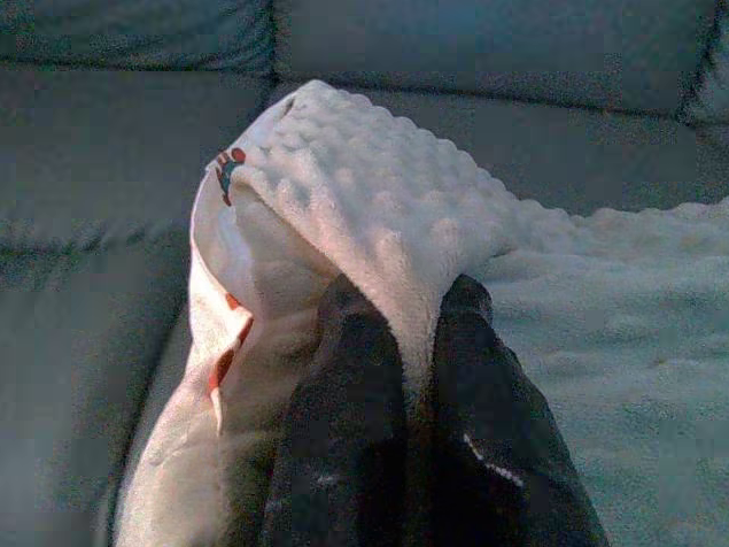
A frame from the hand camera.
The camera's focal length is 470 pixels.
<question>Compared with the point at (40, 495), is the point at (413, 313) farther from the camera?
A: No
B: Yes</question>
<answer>A</answer>
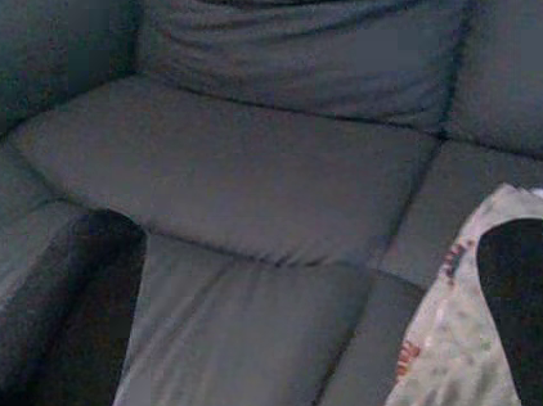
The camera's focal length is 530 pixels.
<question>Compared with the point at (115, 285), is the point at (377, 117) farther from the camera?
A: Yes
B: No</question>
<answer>A</answer>
